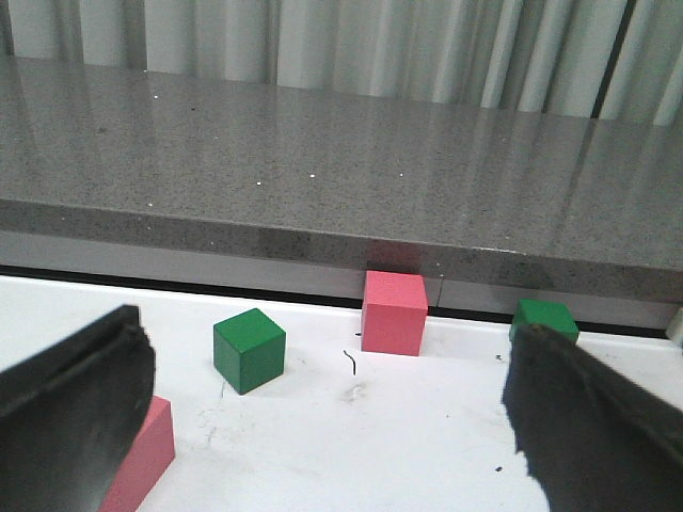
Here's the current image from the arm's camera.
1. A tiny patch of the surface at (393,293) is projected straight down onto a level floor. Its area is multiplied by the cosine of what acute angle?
0 deg.
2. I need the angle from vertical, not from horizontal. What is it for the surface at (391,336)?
1 deg.
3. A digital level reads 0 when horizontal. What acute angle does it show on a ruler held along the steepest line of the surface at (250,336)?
1 deg.
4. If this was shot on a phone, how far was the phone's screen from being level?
59 deg.
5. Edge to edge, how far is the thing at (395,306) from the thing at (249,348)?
0.08 m.
